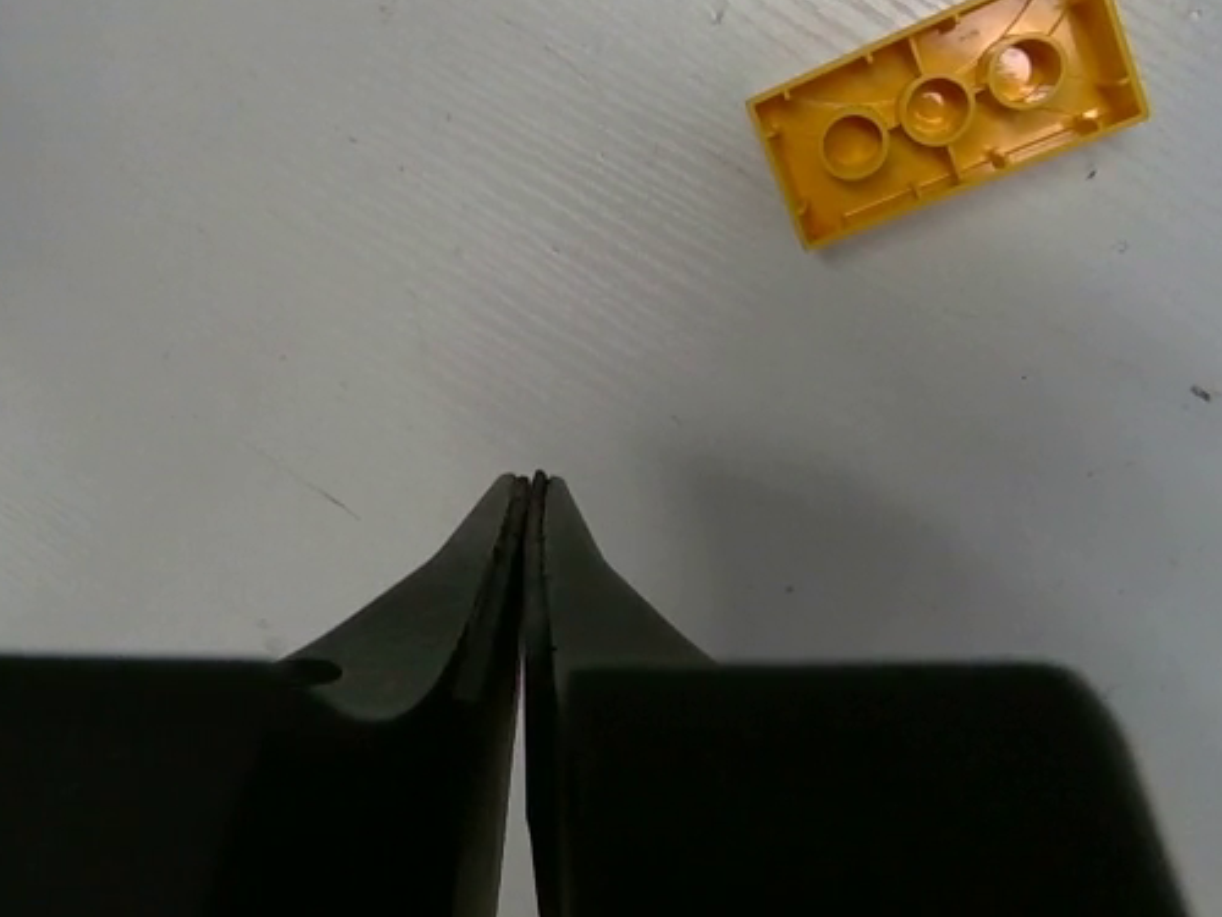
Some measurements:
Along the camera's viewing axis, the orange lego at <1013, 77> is 17.4 cm out.
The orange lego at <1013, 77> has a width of 3.1 cm.
